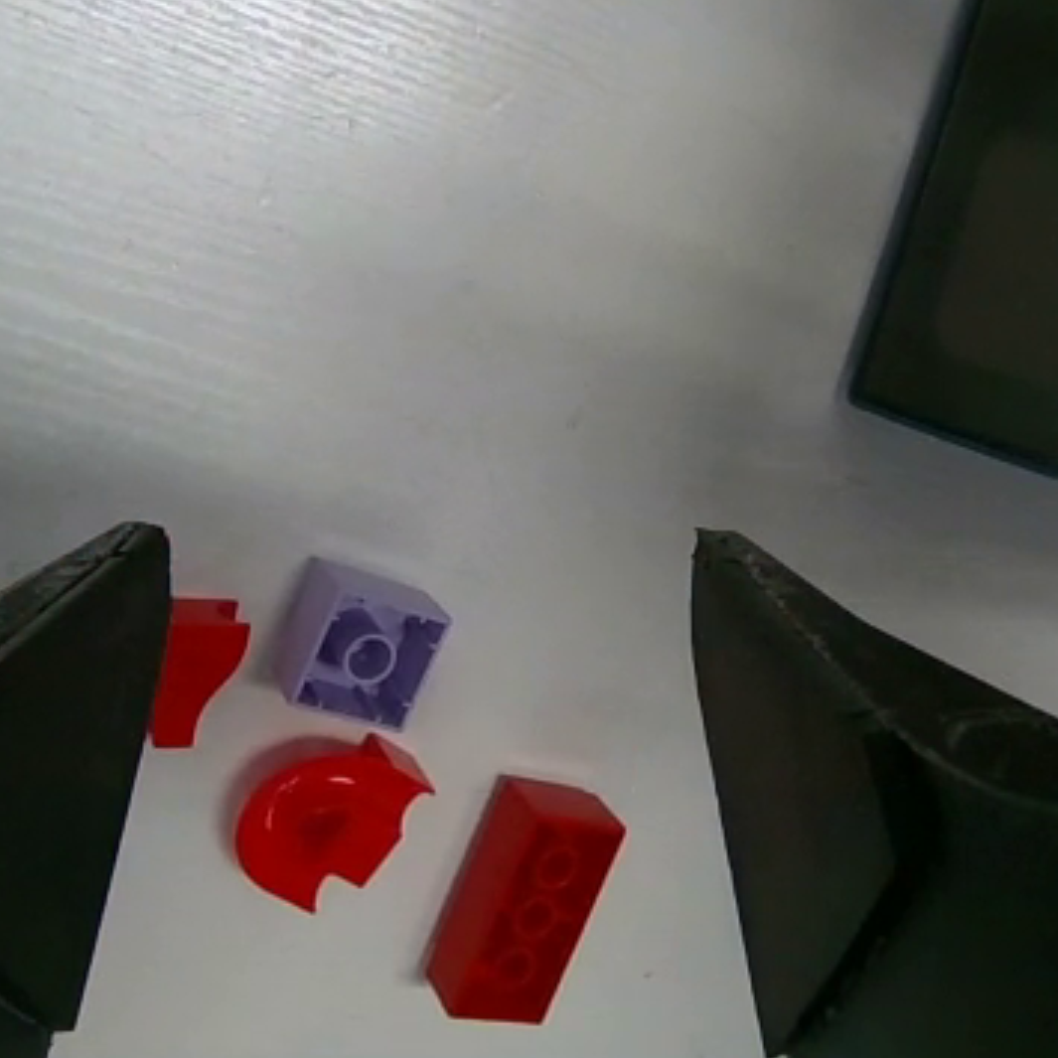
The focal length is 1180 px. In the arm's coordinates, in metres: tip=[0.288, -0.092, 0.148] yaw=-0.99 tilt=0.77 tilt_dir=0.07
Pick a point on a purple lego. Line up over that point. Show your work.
Purple lego: at (359, 642)
Spot straight below the gripper: (195, 373)
Error right in the image ≈ 0.031 m
Error up in the image ≈ -0.064 m
Image right, in the arm's axes = (cos(yaw), sin(yaw)) = (cos(-0.99), sin(-0.99)) = (0.549, -0.836)
Image up, in the arm's axes = (-sin(yaw), cos(yaw)) = (0.836, 0.549)
Move = error right · image right + error up · image up = 0.031 · (0.549, -0.836) + (-0.064) · (0.836, 0.549) = (-0.036, -0.061) m
New position = tip + move = (0.288, -0.092) + (-0.036, -0.061) = (0.252, -0.153) m
Length of the move = √((-0.036)² + (-0.061)²) = 0.071 m
Already lined up (within 0.02 m)? 0.071 ≥ 0.02, so no
